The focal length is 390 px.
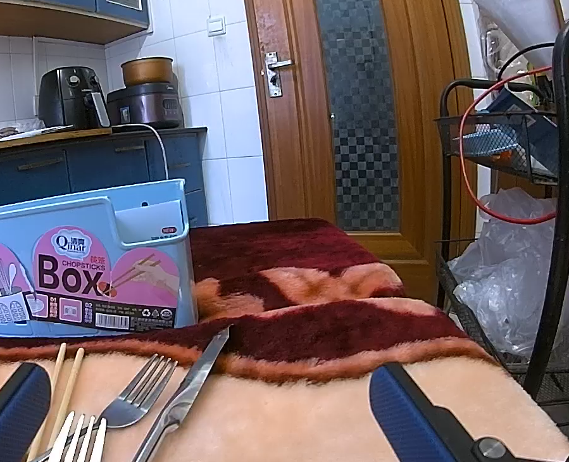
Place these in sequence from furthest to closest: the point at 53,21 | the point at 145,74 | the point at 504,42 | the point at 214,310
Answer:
the point at 145,74 → the point at 53,21 → the point at 504,42 → the point at 214,310

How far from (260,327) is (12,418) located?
20.1cm

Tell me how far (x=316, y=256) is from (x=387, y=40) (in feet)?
4.026

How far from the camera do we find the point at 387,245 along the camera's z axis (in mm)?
1505

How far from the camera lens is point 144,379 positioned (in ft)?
0.670

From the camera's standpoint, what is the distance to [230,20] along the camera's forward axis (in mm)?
1484

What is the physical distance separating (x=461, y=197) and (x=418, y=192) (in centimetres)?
17.5

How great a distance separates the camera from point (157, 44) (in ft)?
5.269

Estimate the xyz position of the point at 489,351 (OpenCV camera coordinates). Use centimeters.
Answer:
(19.5, 10.5, 31.3)

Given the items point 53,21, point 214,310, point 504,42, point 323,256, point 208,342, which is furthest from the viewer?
point 53,21

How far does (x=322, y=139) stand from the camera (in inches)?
57.06

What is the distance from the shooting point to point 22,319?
25.3cm

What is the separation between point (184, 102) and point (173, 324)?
1562 millimetres

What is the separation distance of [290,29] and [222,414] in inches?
57.62

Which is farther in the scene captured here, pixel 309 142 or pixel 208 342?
pixel 309 142

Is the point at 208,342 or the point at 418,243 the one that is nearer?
the point at 208,342

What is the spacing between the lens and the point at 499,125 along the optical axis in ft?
1.134

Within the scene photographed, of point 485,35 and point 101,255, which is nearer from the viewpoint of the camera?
point 101,255

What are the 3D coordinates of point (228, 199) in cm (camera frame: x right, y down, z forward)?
(-24.7, -13.9, 170.6)

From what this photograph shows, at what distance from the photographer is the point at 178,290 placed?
0.274m

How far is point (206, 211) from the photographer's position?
173.7 cm

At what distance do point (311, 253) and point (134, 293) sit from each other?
0.215m

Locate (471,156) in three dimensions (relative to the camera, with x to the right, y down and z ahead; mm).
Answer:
(227, -89, 421)
